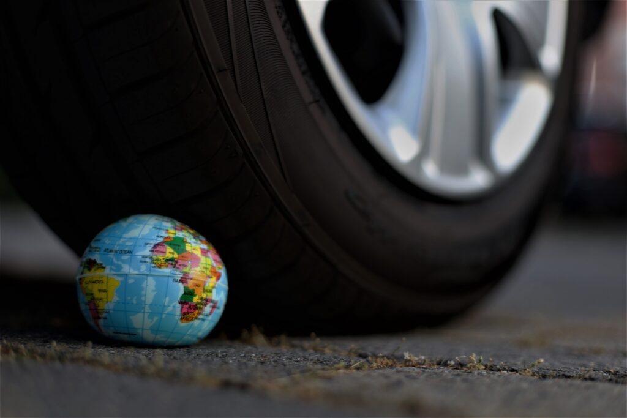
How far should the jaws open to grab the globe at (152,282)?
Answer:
6.9 centimetres
